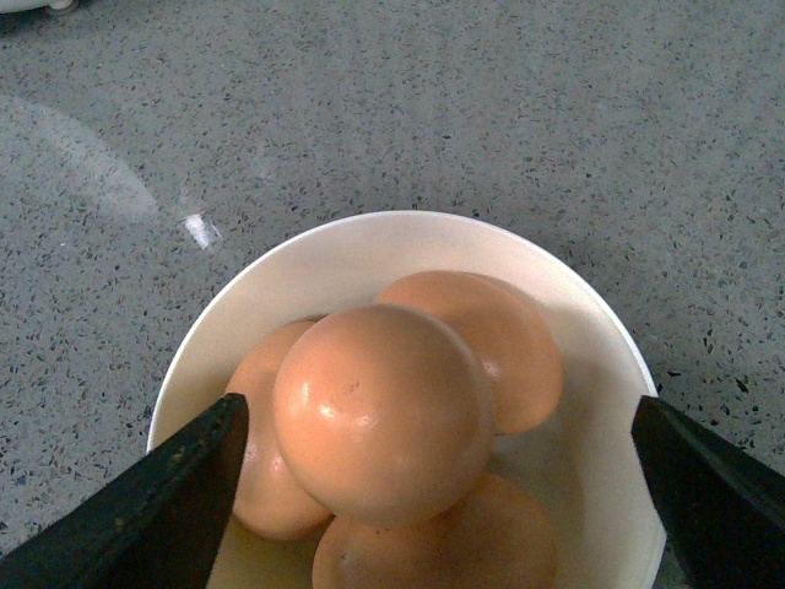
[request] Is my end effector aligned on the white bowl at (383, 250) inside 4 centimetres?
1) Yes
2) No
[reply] 1
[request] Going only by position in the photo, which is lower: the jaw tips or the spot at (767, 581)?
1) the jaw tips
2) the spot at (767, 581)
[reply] 2
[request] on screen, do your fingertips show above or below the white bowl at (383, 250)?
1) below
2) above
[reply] 1
